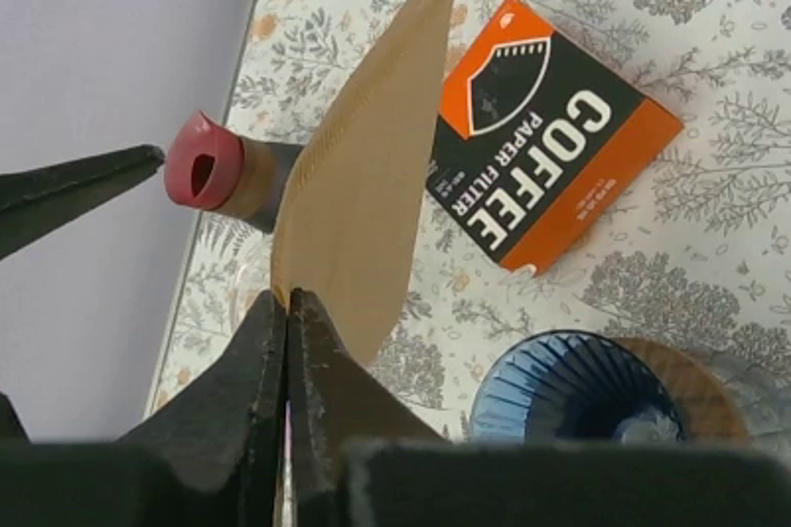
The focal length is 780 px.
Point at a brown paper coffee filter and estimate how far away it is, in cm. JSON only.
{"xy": [346, 233], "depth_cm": 16.7}
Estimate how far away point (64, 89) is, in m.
0.792
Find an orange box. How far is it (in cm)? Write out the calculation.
Position in the image: (547, 135)
Edges: (466, 231), (596, 60)
Apparent size = sqrt((596 - 466)^2 + (231 - 60)^2) = 215 px
Real size: about 12.8 cm
Depth = focal length * real size / apparent size = 780 * 12.8 / 215 = 46.4 cm
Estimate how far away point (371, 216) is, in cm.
17.5
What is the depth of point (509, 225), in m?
0.472
